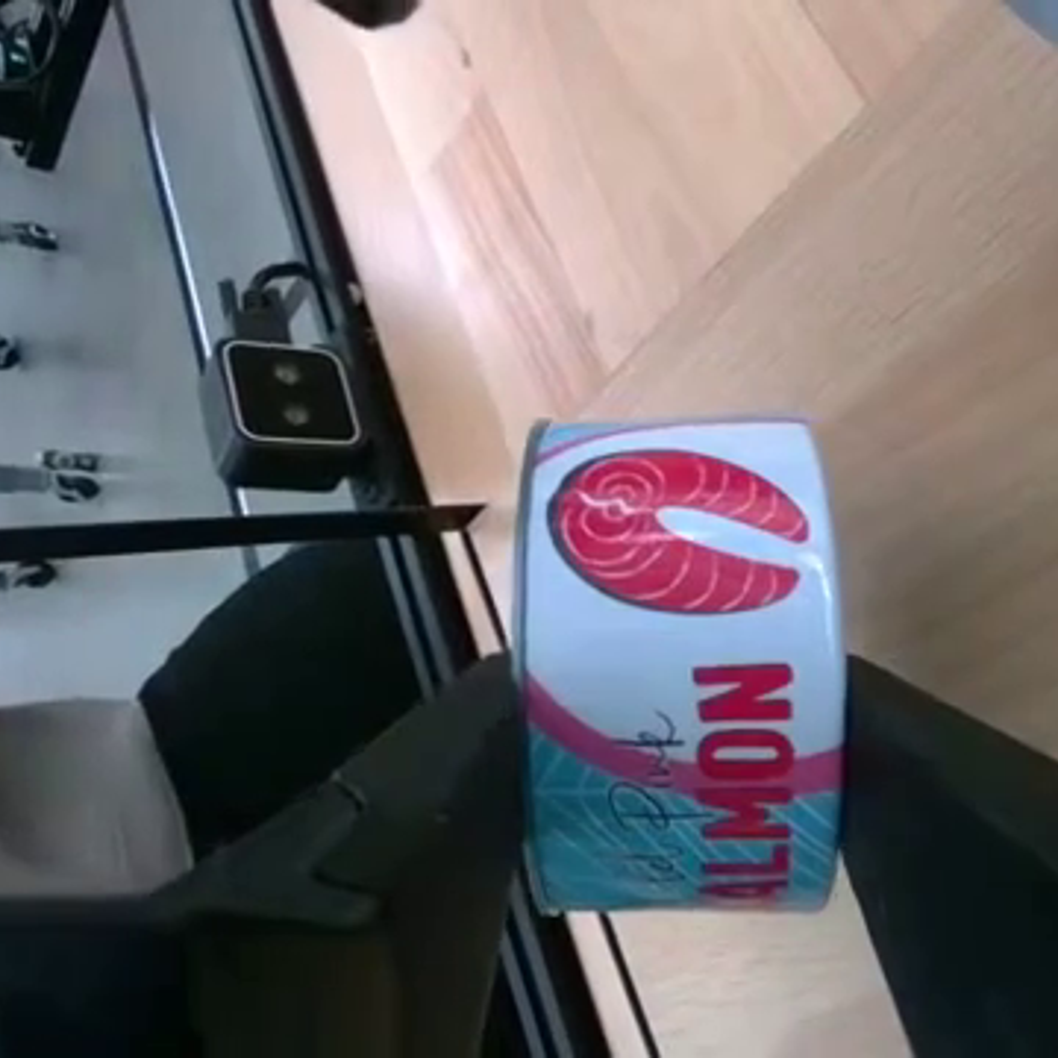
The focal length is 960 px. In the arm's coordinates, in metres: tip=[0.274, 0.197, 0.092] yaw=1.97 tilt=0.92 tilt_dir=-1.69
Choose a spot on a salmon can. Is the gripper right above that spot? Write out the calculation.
Salmon can: at (689, 674)
Spot straight below the gripper: (685, 686)
Error right in the picture ≈ 0.011 m
Error up in the picture ≈ 0.003 m
Picture right, in the arm's axes = (cos(yaw), sin(yaw)) = (cos(1.97), sin(1.97)) = (-0.389, 0.921)
Picture up, in the arm's axes = (-sin(yaw), cos(yaw)) = (-0.921, -0.389)
Move = error right × picture right + error up × picture up = 0.011 × (-0.389, 0.921) + 0.003 × (-0.921, -0.389) = (-0.007, 0.009) m
Goal = tip + move = (0.274, 0.197) + (-0.007, 0.009) = (0.267, 0.206) m
Distance to move = √((-0.007)² + 0.009²) = 0.011 m
Lined up (within 0.02 m)? 0.011 < 0.02, so yes
